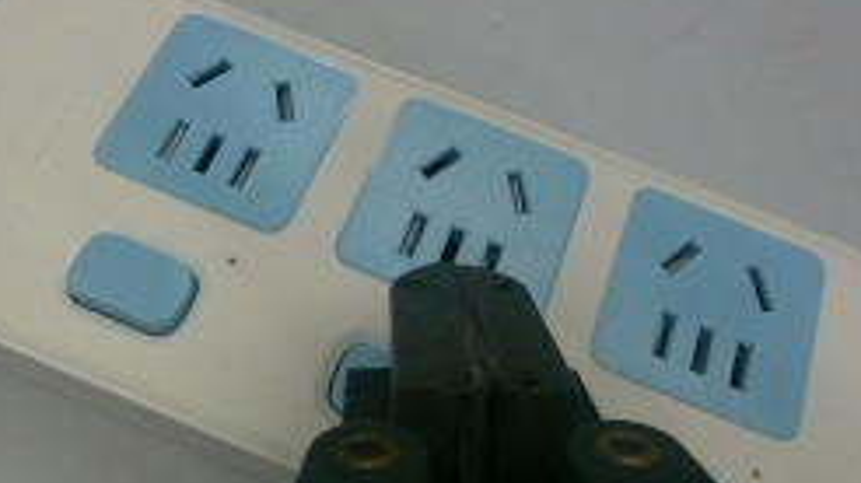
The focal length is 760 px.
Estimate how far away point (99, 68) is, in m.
0.128
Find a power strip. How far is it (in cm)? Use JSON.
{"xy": [145, 194], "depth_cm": 12.0}
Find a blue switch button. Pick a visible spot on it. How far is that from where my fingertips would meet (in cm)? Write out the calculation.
Where the fingertips would meet: at (443, 330), depth ≈ 11.2 cm
Blue switch button: at (131, 281), depth ≈ 11.2 cm
Ahead = object depth - fingertip depth = 11.2 - 11.2 = 0.0 cm
Right of the fingertips ≈ -4.6 cm
Down from the fingertips ≈ -0.7 cm
Distance = sqrt(ahead^2 + right^2 + down^2) = sqrt(0.0^2 + (-4.6)^2 + (-0.7)^2) = 4.7 cm
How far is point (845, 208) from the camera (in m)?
0.166
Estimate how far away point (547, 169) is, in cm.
12.7
